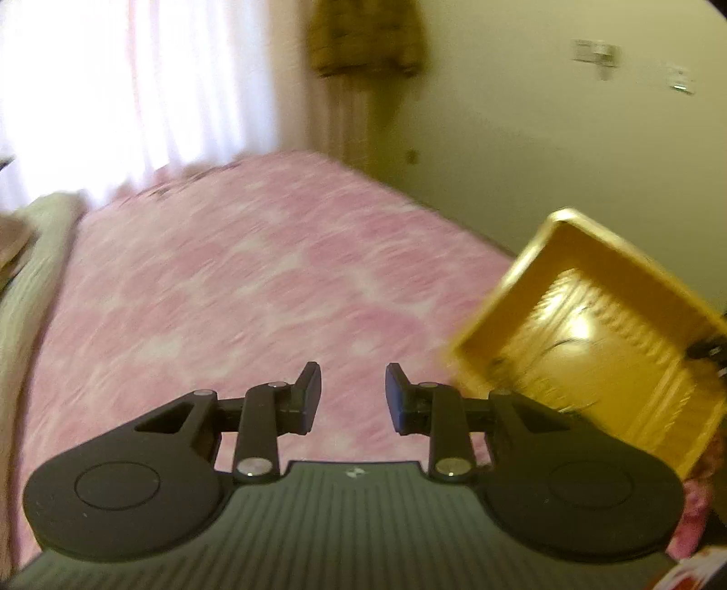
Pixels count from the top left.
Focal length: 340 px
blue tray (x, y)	Not in frame
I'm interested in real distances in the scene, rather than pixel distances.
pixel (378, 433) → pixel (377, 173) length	2.007 meters
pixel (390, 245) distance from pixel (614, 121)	1.018 meters
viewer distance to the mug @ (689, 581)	Not in the image
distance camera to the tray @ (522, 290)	0.309 meters
